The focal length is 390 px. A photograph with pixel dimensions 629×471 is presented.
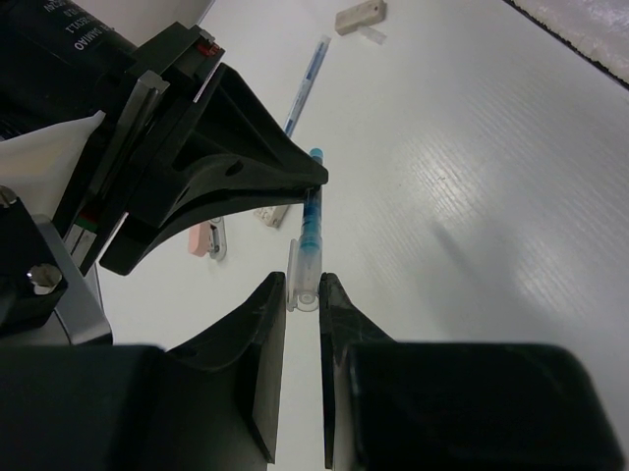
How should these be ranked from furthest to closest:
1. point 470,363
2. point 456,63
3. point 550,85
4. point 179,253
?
point 179,253
point 456,63
point 550,85
point 470,363

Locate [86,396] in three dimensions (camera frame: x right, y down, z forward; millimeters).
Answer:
(-19, 13, 32)

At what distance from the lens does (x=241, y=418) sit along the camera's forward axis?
0.07 metres

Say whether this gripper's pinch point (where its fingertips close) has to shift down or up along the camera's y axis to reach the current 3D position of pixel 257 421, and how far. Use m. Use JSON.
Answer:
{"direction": "down", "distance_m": 0.021}

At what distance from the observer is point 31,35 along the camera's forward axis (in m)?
0.11

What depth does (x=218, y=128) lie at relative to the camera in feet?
0.54

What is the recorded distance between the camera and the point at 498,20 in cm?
31.2

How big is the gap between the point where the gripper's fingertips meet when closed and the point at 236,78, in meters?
0.10

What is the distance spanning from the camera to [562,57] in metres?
0.28

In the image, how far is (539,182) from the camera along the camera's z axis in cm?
27.6

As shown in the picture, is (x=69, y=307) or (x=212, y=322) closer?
(x=69, y=307)

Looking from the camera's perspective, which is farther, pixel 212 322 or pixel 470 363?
pixel 212 322

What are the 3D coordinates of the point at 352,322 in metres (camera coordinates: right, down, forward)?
(0.009, 0.020, 0.094)

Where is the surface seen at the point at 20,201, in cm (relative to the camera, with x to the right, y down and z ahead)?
(-6.2, -0.8, 8.0)

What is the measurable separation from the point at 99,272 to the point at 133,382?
0.76 m

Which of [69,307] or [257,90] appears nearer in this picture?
[69,307]

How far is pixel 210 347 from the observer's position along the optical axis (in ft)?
0.25

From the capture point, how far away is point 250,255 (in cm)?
45.0

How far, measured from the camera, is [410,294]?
0.32 metres

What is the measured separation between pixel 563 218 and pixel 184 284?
1.453 feet

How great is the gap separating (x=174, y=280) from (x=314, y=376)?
27.0cm

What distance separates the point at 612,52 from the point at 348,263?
9.88 inches

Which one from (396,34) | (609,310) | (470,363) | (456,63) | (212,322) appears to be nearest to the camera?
(470,363)

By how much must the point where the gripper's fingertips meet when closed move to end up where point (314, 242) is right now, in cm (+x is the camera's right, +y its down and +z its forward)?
(0.5, -1.5, 1.3)

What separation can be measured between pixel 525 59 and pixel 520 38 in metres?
0.02

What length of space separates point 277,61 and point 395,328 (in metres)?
0.35

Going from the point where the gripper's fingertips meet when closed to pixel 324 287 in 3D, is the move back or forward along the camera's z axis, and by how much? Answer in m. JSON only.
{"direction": "back", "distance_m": 0.024}
